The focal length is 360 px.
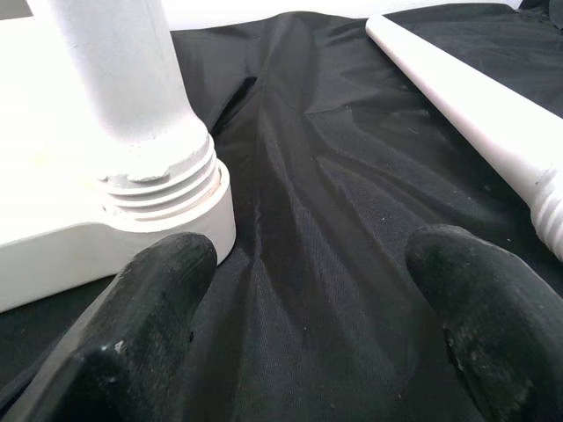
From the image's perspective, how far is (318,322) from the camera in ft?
0.442

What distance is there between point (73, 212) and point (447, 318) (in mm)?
139

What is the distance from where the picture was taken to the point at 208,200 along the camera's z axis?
0.456ft

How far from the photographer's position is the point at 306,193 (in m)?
0.194

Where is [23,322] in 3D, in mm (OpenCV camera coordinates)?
(-109, 49, 149)

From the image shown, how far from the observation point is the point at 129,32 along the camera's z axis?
0.100m

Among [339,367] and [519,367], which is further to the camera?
[339,367]

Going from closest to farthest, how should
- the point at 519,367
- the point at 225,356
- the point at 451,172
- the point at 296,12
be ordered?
the point at 519,367 < the point at 225,356 < the point at 451,172 < the point at 296,12

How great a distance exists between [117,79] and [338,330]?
0.111m

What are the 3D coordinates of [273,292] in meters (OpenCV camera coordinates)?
(-0.003, 0.036, 0.147)

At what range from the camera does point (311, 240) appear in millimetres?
165

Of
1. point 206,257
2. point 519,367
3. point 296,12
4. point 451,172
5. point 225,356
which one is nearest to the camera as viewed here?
point 519,367

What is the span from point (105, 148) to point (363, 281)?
109 millimetres

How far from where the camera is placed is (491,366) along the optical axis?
0.216 ft

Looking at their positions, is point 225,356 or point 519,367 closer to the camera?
point 519,367

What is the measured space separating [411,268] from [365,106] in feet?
0.671

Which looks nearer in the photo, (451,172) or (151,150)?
(151,150)

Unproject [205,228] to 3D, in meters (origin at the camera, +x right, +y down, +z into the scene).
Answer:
(-0.030, 0.009, 0.139)

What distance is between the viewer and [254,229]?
179mm

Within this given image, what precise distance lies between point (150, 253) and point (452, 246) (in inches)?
2.72

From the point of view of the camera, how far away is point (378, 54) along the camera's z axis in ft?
1.228

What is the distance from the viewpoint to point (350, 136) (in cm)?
24.6

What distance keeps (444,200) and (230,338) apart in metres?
0.128
